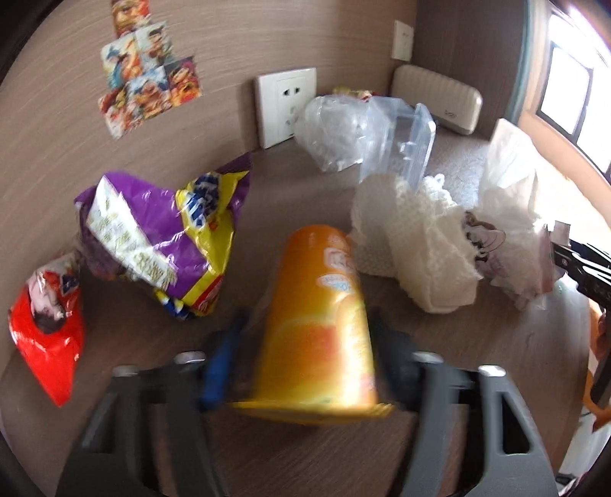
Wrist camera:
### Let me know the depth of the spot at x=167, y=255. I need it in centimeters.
10.0 centimeters.

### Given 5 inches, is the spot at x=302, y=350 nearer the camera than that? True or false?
True.

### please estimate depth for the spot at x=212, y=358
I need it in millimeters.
76 millimeters.

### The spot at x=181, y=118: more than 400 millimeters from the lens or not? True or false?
False.

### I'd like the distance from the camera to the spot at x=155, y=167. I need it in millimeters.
166 millimeters.

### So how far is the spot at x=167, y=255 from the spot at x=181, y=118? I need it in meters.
0.137 meters.

